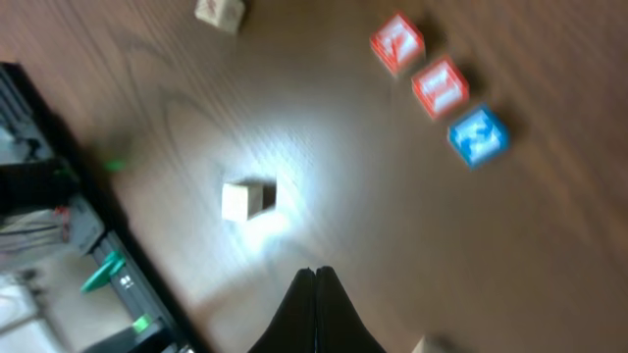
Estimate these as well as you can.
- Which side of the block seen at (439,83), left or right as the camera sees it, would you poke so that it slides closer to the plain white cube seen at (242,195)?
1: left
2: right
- 2
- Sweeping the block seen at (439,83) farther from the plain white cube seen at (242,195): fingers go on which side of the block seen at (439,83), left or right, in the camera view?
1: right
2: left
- 2
